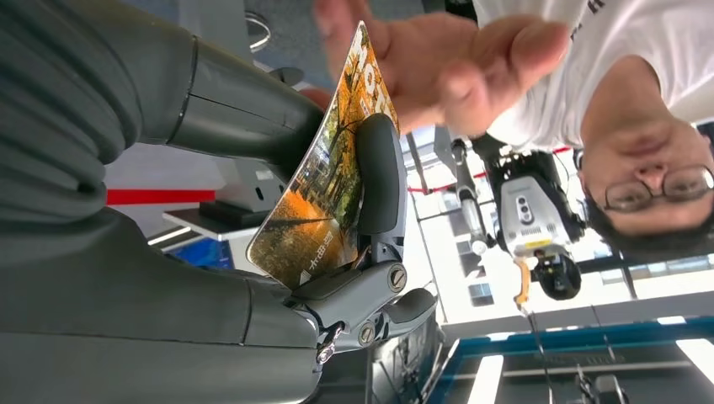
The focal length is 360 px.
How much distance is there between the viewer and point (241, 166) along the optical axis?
4.174 feet

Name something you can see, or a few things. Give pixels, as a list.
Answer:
- ID card (324, 189)
